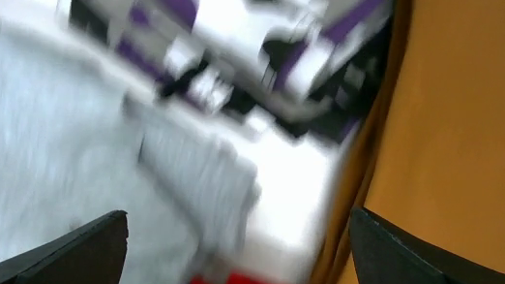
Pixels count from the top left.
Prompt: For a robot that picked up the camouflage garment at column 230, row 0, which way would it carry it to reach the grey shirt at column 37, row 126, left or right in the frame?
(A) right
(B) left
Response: B

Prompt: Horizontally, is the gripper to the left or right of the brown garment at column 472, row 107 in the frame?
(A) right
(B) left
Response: B

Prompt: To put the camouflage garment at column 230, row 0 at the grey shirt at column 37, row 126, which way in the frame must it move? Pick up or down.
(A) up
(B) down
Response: B

